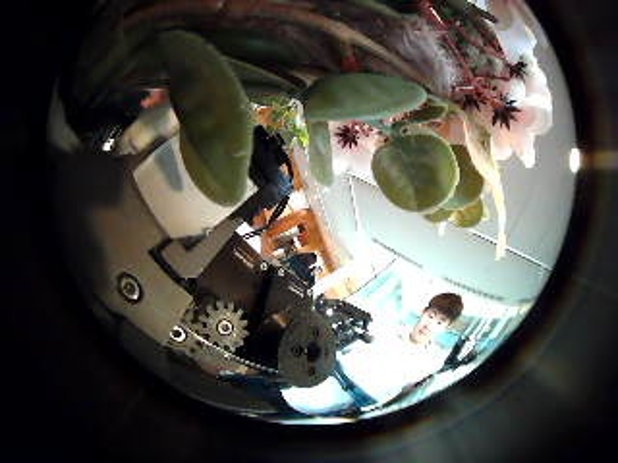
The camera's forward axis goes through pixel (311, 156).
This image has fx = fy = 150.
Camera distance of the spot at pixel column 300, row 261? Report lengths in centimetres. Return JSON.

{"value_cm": 206}

